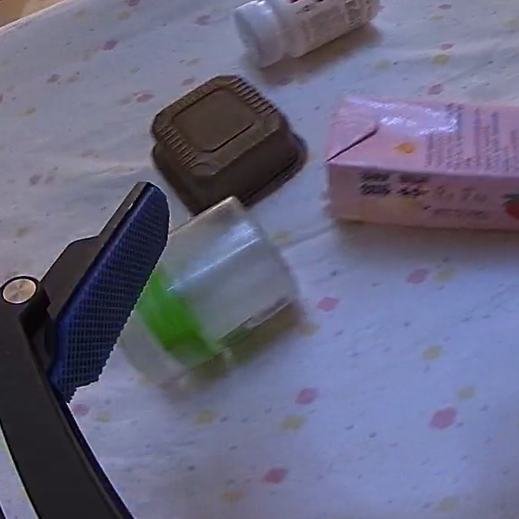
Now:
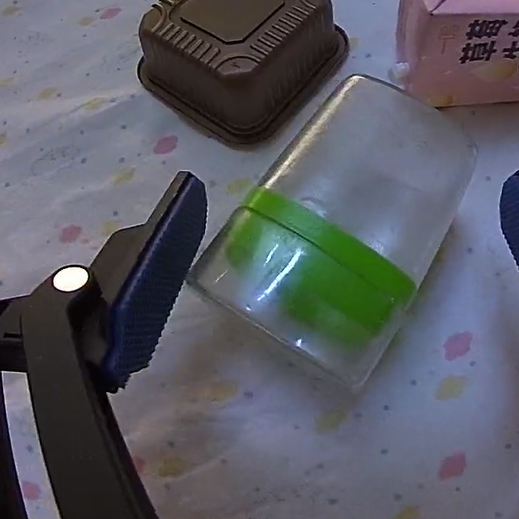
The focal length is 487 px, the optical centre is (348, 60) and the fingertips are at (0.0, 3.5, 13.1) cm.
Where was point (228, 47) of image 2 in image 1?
[202, 154]
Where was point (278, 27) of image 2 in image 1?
[241, 144]
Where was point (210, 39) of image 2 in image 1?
[192, 146]
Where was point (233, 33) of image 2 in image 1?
[209, 143]
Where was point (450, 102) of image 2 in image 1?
[364, 219]
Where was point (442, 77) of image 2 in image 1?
[351, 202]
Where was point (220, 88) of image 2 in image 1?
[192, 182]
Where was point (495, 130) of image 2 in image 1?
[399, 247]
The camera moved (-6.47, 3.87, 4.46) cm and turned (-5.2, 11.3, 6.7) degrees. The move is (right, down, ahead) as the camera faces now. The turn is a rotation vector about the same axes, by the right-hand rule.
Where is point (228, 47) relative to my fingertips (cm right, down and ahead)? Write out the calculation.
Same point in image 1: (202, 154)
Lens distortion: small
Corrected for the turn = (202, 154) rotated by (5.2, -11.3, -6.7) degrees = (103, 138)
Disparity in x = 103 - 228 = -125 px
Pixels from centre = 103 - 348 = -245 px
Depth = (focal length * move right - pixels from centre * move ahead) / disparity = (487 * (-6.47) - (-245) * 4.46) / (-125) = (-3150.89 - (-1092.7)) / (-125) = -2058.19 / (-125) = 16.5 cm
Right of the camera = (x - centre x) * depth / focal length = (228 - 348) * 16.5 / 487 = -4.1 cm
Down from the camera = (y - centre y) * depth / focal length = (47 - 60) * 16.5 / 487 = -0.4 cm
From the fingertips = (right, down, depth) - fingertips = (-4.1, -0.4, 16.5) - (0.0, 3.5, 13.1) = (-4.1, -3.9, 3.4) cm
Between the fingers? no
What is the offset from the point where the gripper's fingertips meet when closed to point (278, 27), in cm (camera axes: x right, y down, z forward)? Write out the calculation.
Same point in image 1: (241, 144)
Lens distortion: small
Corrected for the turn = (241, 144) rotated by (5.2, -11.3, -6.7) degrees = (145, 121)
Disparity in x = 145 - 278 = -133 px
Pixels from centre = 145 - 348 = -203 px
Depth = (focal length * move right - pixels from centre * move ahead) / disparity = (487 * (-6.47) - (-203) * 4.46) / (-133) = (-3150.89 - (-905.38)) / (-133) = -2245.51 / (-133) = 16.9 cm
Right of the camera = (x - centre x) * depth / focal length = (278 - 348) * 16.9 / 487 = -2.4 cm
Down from the camera = (y - centre y) * depth / focal length = (27 - 60) * 16.9 / 487 = -1.1 cm
From the fingertips = (right, down, depth) - fingertips = (-2.4, -1.1, 16.9) - (0.0, 3.5, 13.1) = (-2.4, -4.6, 3.8) cm
Between the fingers? no
